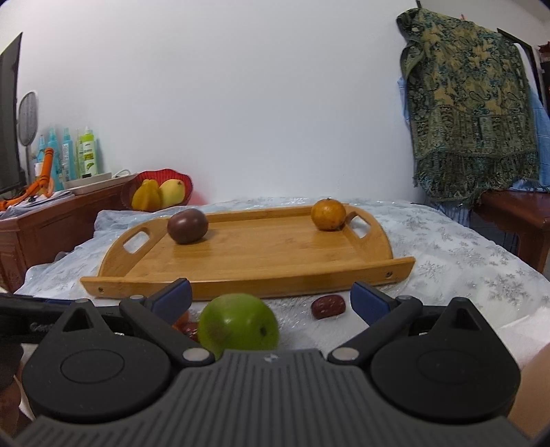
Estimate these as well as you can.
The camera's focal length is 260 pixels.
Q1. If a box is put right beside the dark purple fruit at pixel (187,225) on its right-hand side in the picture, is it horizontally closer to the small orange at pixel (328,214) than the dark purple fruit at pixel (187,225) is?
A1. Yes.

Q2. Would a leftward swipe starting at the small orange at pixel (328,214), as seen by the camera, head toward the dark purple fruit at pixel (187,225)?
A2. Yes.

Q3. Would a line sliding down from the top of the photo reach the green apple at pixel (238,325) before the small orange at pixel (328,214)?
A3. No.

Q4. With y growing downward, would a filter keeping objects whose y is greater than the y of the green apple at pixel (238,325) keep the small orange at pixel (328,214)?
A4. No.

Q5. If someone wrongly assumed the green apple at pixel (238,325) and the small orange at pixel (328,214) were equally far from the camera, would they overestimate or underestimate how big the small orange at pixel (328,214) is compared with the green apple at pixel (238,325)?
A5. Underestimate.

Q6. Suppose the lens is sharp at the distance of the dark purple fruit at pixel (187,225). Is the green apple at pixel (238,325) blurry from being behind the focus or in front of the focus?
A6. In front of the focus.

